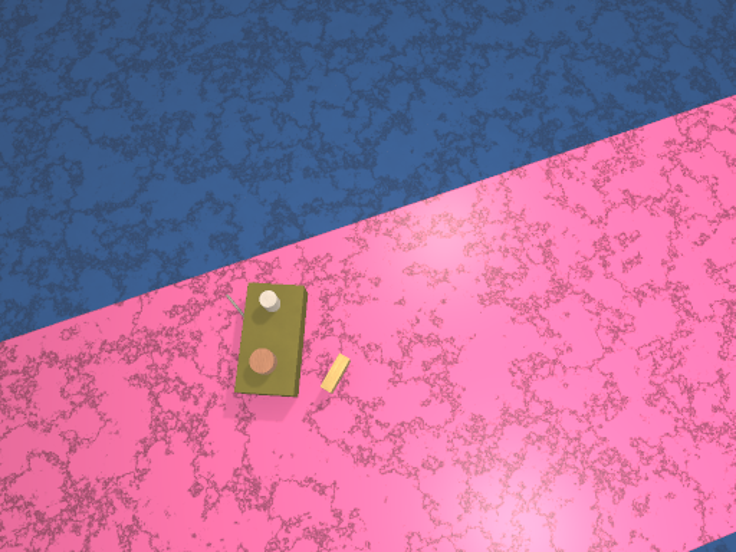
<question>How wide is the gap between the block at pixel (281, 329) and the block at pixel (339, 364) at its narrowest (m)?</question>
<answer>0.041</answer>
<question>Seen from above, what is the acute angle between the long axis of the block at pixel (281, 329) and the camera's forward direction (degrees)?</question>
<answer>4</answer>
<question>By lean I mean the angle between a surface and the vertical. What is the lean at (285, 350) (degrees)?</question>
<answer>90</answer>
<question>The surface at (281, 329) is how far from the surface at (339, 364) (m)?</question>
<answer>0.117</answer>
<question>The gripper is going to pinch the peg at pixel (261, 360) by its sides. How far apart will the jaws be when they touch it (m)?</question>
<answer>0.041</answer>
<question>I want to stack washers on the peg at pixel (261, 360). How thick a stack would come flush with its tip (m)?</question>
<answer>0.030</answer>
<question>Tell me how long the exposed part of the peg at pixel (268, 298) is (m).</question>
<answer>0.039</answer>
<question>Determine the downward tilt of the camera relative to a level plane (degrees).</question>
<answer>74</answer>
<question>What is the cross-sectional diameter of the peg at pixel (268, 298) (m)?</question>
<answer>0.029</answer>
